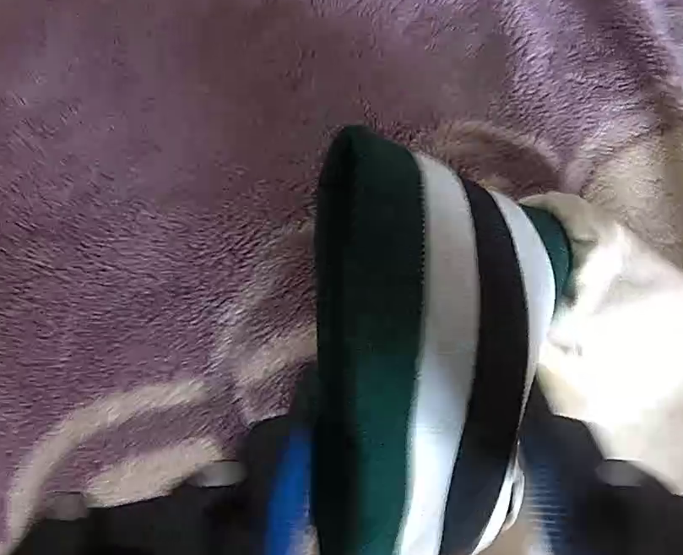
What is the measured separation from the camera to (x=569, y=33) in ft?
0.85

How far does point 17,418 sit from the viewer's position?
205mm

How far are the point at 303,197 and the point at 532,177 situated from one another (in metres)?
0.11

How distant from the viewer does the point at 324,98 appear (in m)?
0.25

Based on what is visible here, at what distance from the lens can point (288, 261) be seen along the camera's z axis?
22.9cm

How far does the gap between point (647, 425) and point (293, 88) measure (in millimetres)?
238

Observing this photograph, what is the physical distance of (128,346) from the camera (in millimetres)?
215

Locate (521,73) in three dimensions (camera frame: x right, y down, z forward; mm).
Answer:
(93, -107, 250)

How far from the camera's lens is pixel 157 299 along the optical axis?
223mm

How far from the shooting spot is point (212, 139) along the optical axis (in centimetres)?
24.5

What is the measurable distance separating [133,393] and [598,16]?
32.4 centimetres

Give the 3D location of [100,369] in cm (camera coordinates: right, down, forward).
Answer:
(-10.8, 4.2, 21.2)

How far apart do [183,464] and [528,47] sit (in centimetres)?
27.0

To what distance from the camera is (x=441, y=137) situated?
0.797ft

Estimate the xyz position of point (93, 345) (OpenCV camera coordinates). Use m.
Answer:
(-0.112, 0.031, 0.216)

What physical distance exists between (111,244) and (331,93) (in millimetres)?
129

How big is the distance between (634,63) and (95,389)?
33.0 cm

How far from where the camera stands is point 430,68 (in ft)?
0.83
